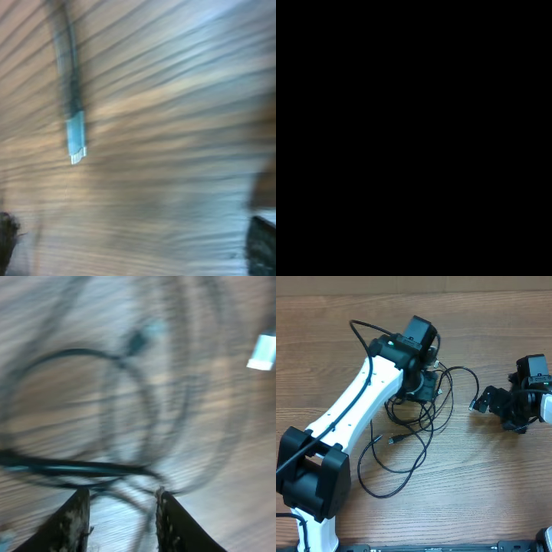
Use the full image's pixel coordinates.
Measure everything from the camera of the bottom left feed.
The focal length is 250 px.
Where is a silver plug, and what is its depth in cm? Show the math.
Pixel: (265, 351)
Edges: (258, 369), (273, 333)
Apparent size = √((273 - 258)² + (369 - 333)²) = 39 px
Real size ≈ 3.2 cm
Distance from the camera = focal length · real size / apparent size = 250 · 3.2 / 39 = 20.5 cm
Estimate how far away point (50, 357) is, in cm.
18.4
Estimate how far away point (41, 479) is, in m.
0.21
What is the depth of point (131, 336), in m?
0.19
